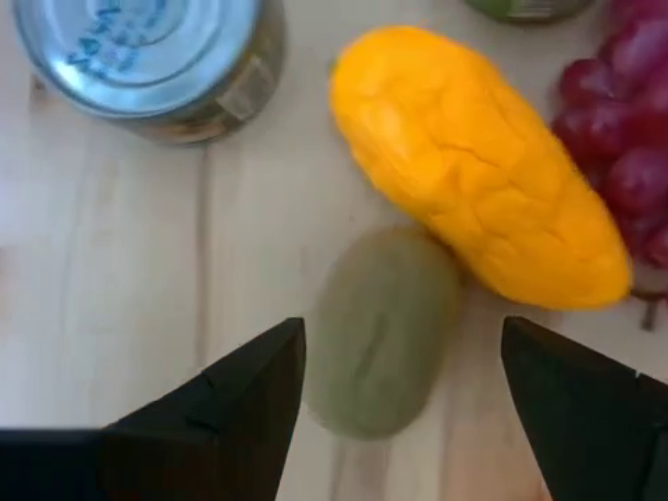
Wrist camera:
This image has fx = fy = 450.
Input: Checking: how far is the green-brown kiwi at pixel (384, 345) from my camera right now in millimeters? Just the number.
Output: 143
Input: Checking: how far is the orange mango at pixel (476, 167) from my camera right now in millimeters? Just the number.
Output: 122
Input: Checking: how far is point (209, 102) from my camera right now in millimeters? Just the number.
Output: 150
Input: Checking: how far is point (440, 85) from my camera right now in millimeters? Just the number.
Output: 124
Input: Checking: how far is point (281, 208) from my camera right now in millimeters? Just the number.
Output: 179
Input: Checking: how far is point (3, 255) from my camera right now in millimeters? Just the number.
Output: 193
